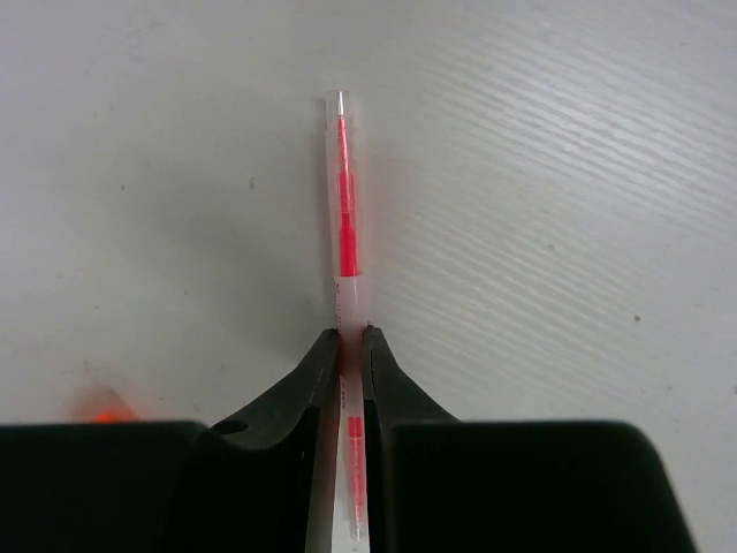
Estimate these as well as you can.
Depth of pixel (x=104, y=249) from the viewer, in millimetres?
155 millimetres or so.
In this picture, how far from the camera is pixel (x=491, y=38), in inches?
About 5.1 inches.
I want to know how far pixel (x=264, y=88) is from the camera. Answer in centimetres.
13.8 centimetres, roughly.
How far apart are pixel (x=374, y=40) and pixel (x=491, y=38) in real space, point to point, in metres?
Roughly 0.034 metres in a straight line.
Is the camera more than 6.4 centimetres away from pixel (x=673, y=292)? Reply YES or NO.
YES
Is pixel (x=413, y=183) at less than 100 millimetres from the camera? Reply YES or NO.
NO
